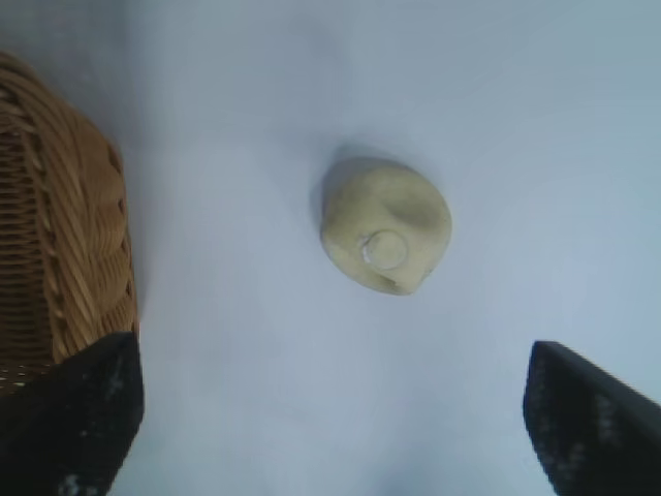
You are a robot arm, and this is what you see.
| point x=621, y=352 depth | 0.273 meters. |
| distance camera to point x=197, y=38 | 0.257 meters. |
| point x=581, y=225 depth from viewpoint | 0.263 meters. |
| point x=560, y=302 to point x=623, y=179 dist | 0.067 meters. |
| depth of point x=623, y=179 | 0.257 meters. |
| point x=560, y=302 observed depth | 0.271 meters. |
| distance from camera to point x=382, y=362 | 0.283 meters. |
